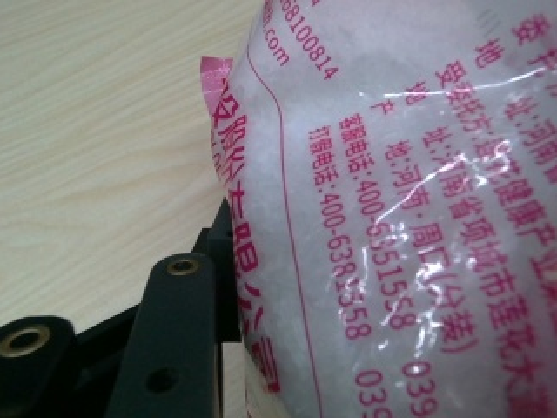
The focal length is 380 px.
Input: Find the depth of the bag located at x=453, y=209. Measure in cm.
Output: 6.1 centimetres
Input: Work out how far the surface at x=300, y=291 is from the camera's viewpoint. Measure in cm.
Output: 6.7 centimetres
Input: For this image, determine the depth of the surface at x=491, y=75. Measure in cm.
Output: 6.7 centimetres
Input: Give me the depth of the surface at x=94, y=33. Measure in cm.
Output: 24.6 centimetres
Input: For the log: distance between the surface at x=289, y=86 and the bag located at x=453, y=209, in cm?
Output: 4.6 centimetres
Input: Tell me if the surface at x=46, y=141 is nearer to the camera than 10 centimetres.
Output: No
